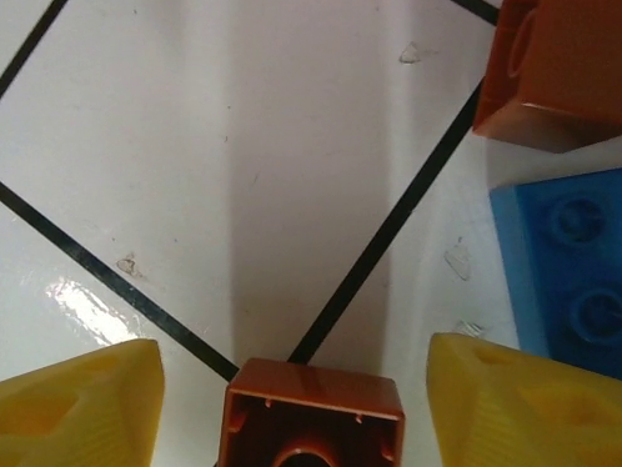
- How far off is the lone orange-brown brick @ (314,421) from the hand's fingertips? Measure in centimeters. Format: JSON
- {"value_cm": 1.2}
